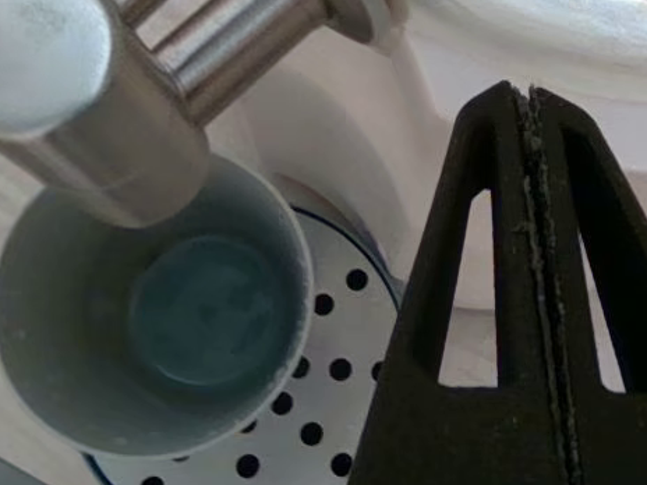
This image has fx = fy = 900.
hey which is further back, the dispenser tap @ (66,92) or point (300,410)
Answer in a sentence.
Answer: Point (300,410) is further away.
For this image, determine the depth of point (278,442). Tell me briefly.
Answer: 32.3 cm or so.
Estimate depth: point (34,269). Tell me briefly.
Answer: Roughly 24.8 cm from the viewpoint.
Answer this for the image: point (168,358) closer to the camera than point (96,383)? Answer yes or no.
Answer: no
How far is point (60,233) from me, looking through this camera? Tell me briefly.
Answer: Roughly 25.6 cm from the viewpoint.
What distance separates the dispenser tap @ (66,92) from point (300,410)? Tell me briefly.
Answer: Somewhere around 21.4 cm.
